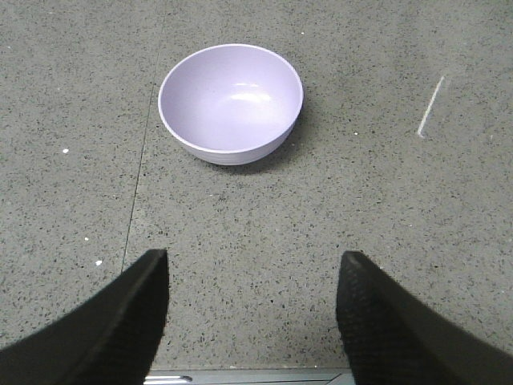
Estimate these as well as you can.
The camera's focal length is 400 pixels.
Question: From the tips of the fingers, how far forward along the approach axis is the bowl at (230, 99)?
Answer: 0.32 metres

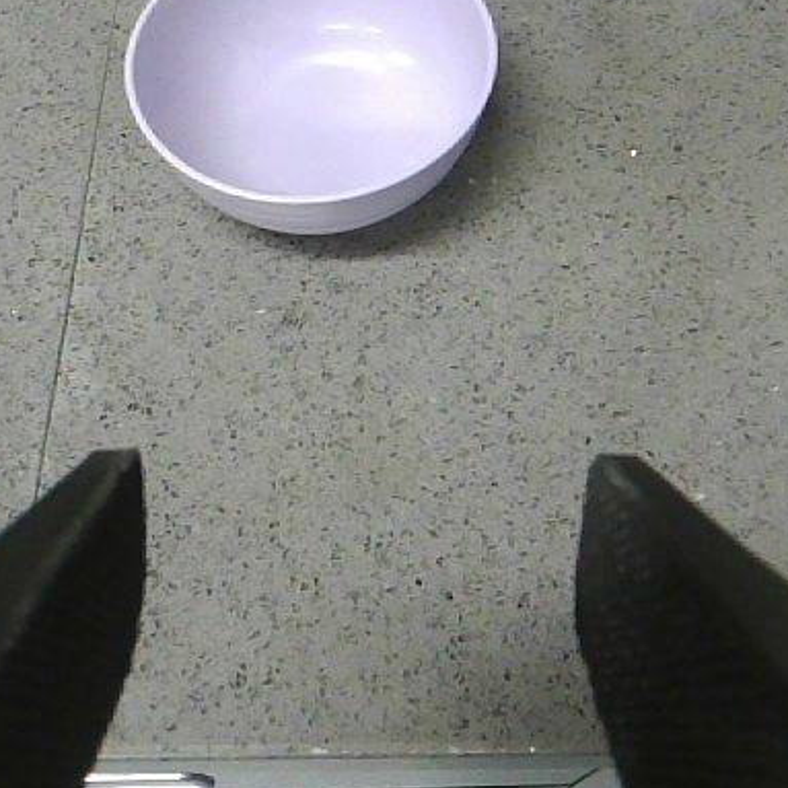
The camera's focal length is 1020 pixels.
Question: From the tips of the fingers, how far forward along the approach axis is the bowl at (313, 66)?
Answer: 0.32 metres

